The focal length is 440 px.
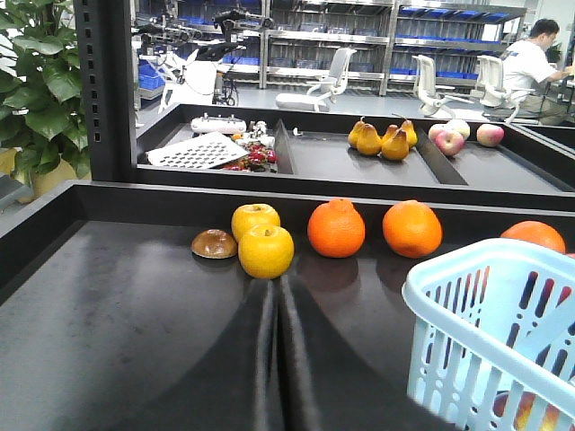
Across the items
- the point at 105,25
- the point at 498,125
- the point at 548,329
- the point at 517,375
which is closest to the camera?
the point at 517,375

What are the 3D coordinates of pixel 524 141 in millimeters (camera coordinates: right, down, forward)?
(756, -169, 1390)

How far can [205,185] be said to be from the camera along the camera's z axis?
0.89m

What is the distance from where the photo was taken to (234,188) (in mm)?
892

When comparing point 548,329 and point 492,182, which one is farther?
point 492,182

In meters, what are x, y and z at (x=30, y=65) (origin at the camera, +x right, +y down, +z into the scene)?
(-1.122, -0.589, 2.004)

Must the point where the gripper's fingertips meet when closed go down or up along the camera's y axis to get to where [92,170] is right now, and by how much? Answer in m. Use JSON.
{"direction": "up", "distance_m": 0.077}

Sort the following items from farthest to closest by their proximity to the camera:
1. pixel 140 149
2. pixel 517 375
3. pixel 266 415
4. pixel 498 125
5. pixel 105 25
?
1. pixel 498 125
2. pixel 140 149
3. pixel 105 25
4. pixel 517 375
5. pixel 266 415

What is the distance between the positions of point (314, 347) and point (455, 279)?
0.40m

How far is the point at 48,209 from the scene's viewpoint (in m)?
0.70

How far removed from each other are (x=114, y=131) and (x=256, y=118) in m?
0.76

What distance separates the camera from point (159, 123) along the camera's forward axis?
1279 mm

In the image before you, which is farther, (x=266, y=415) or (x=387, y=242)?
(x=387, y=242)

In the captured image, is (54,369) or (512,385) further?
(54,369)

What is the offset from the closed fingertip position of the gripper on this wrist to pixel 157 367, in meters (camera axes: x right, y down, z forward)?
(-0.131, 0.153, 0.354)

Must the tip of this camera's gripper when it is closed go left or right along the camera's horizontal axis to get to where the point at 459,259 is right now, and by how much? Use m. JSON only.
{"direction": "right", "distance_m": 0.176}

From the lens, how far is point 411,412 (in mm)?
61

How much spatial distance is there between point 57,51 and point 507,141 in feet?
5.92

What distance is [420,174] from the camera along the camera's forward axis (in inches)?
46.38

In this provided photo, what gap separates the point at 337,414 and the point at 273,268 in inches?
22.57

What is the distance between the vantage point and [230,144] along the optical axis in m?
1.15

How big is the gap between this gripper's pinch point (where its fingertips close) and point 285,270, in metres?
0.54

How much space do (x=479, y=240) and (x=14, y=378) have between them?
733 millimetres

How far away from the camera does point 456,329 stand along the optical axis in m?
0.34

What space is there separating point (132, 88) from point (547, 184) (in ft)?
3.39

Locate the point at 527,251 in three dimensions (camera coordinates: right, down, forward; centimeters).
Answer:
(25.8, 5.9, 46.8)

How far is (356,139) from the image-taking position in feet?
4.39
